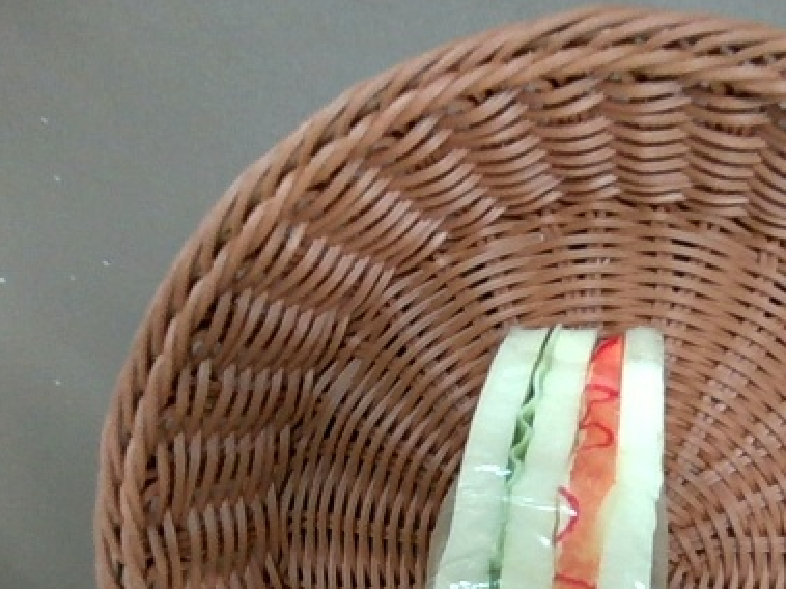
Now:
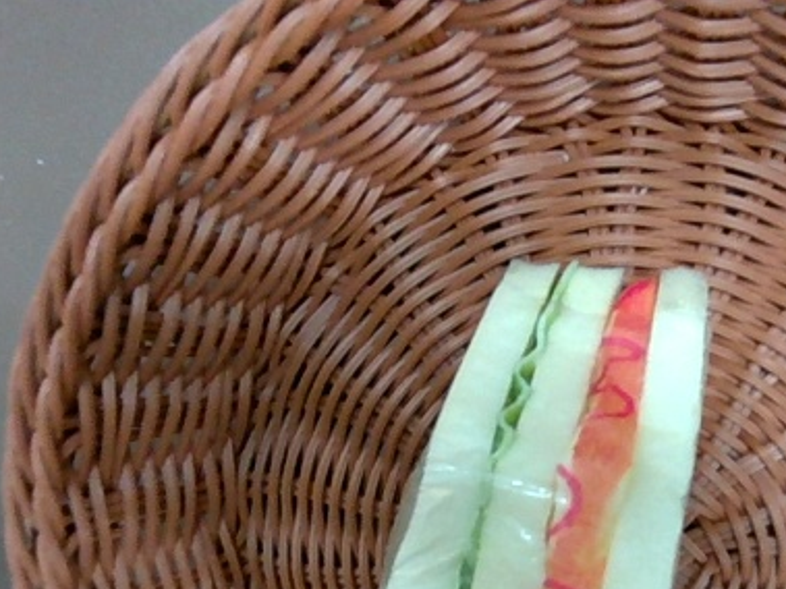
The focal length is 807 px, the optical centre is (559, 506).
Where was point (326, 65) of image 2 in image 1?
[351, 181]
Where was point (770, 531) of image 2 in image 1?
[730, 533]
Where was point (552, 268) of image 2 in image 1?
[542, 331]
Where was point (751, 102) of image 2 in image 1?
[688, 187]
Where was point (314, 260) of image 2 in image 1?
[339, 331]
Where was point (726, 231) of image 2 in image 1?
[676, 289]
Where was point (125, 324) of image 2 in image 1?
[193, 392]
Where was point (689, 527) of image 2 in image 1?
[662, 532]
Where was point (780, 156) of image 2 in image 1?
[715, 227]
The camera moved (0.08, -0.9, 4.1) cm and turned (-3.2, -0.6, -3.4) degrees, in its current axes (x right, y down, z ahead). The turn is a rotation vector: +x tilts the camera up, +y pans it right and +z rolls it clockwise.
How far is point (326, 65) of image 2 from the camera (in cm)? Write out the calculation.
In image 1: (351, 181)
Lens distortion: small
Corrected for the turn = (351, 181) rotated by (3.2, 0.6, 3.4) degrees = (376, 116)
Disparity in y = 116 - 65 = 51 px
Pixels from centre = 116 - 506 = -390 px
Depth = (focal length * move down - pixels from centre * move ahead) / disparity = (807 * (-0.9) - (-390) * 4.1) / 51 = (-726.3 - (-1599)) / 51 = 872.7 / 51 = 17.1 cm
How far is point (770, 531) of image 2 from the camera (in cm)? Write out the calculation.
In image 1: (730, 533)
Lens distortion: small
Corrected for the turn = (730, 533) rotated by (3.2, 0.6, 3.4) degrees = (738, 498)
Disparity in y = 498 - 531 = -33 px
Pixels from centre = 498 - 506 = -8 px
Depth = (focal length * move down - pixels from centre * move ahead) / disparity = (807 * (-0.9) - (-8) * 4.1) / (-33) = (-726.3 - (-32.8)) / (-33) = -693.5 / (-33) = 21.0 cm
